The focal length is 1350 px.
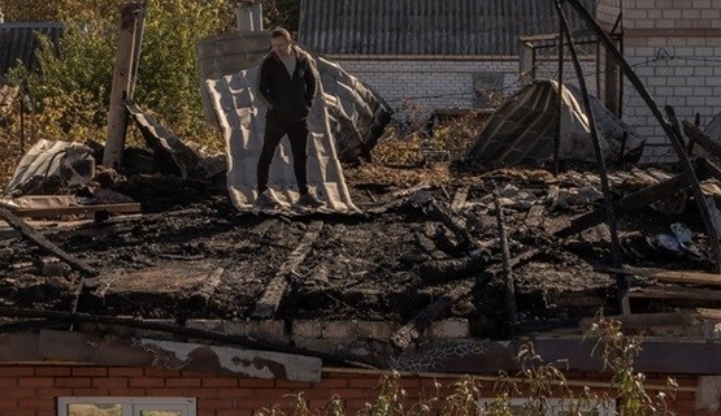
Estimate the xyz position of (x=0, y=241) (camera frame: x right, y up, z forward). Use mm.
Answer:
(-2311, -204, 8997)

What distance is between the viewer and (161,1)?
91.0 feet

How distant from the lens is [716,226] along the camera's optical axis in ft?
27.1

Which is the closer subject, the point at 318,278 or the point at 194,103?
the point at 318,278

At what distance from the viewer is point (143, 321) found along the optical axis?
24.1ft

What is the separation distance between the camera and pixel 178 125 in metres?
22.8

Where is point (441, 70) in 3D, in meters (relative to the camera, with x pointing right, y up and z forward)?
(1.79, 3.06, 30.01)

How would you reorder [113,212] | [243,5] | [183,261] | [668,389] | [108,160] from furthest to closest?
[243,5] → [108,160] → [113,212] → [183,261] → [668,389]

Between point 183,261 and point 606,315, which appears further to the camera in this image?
point 183,261

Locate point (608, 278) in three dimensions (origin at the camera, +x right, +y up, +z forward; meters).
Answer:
(1.41, -0.40, 7.64)

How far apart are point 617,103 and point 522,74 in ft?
17.1

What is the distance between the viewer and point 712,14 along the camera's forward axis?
49.8 ft

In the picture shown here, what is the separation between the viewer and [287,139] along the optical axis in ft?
36.0

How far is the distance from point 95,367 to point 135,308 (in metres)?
0.40

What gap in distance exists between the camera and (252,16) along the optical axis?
14535 millimetres

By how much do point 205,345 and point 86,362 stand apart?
662 millimetres

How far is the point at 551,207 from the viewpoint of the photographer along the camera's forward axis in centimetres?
973

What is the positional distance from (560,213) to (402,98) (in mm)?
20610

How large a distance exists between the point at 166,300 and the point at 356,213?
2.58 meters

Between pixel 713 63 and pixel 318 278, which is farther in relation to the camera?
pixel 713 63

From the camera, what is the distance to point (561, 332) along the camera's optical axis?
7178mm

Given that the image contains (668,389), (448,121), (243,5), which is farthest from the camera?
(448,121)

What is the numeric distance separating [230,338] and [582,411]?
217 centimetres
